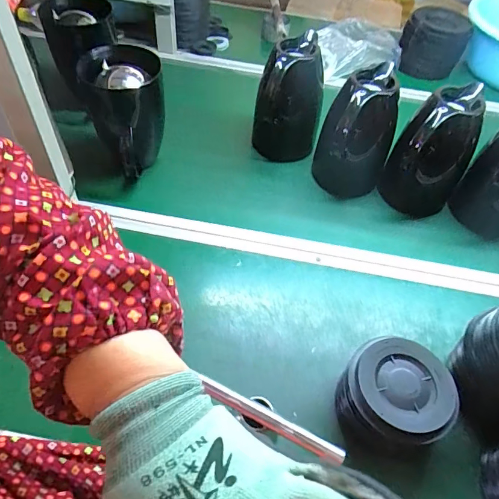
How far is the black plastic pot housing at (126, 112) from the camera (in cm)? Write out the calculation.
Opposite edges: (116, 44), (131, 180)
Actual size: about 23.2 cm
Apparent size = sqrt((131 - 116)^2 + (180 - 44)^2) = 137 px
Focal length: about 420 px
Distance = focal length * actual size / apparent size = 420 * 23.2 / 137 = 71.1 cm
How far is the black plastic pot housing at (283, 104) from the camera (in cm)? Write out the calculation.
Opposite edges: (309, 29), (289, 162)
Actual size: about 25.3 cm
Apparent size = sqrt((309 - 289)^2 + (162 - 29)^2) = 134 px
Distance = focal length * actual size / apparent size = 420 * 25.3 / 134 = 79.3 cm
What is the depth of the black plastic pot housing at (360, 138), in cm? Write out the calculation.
Opposite edges: (384, 61), (338, 198)
Actual size: about 25.5 cm
Apparent size = sqrt((384 - 338)^2 + (198 - 61)^2) = 145 px
Distance = focal length * actual size / apparent size = 420 * 25.5 / 145 = 73.9 cm
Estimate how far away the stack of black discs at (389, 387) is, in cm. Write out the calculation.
Opposite edges: (334, 396), (459, 396)
Actual size: about 14.8 cm
Apparent size = 459 - 334 = 125 px
Distance = focal length * actual size / apparent size = 420 * 14.8 / 125 = 49.7 cm
